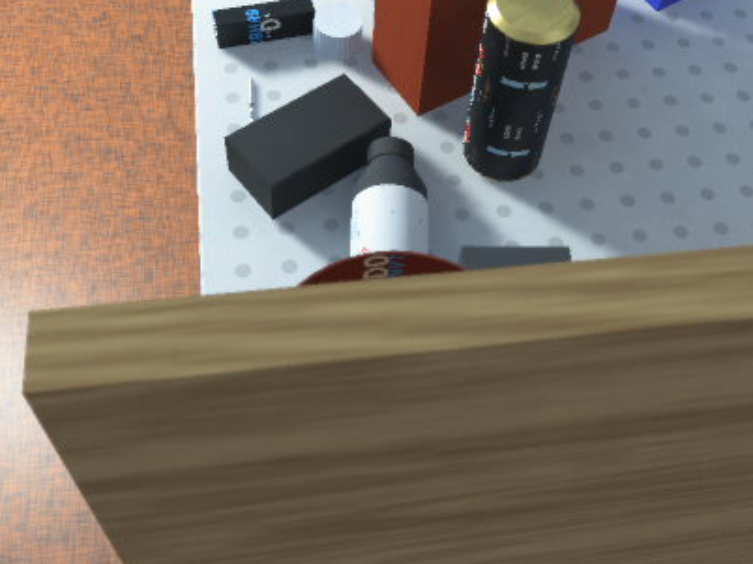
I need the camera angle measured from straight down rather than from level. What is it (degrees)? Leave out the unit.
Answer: 32
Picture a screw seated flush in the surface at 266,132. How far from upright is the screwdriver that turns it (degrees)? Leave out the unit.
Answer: 0
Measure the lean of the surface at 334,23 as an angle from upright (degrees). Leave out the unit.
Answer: 90
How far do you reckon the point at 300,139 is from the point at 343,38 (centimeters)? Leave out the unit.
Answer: 10.8
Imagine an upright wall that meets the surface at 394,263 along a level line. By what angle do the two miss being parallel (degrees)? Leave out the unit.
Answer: 3
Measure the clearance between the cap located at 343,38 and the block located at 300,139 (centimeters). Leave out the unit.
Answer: 4.4
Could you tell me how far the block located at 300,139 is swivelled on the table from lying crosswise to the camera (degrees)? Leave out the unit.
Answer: 38
